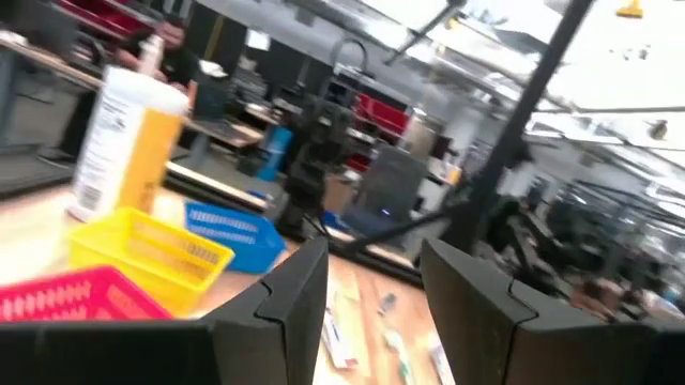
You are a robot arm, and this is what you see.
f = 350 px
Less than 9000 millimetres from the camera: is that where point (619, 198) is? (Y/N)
Y
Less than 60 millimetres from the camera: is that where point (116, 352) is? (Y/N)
Y
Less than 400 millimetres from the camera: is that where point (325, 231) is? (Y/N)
N
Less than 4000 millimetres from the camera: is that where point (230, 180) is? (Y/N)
Y
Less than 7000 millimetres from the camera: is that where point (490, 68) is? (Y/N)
Y
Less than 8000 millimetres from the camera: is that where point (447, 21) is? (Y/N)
Y
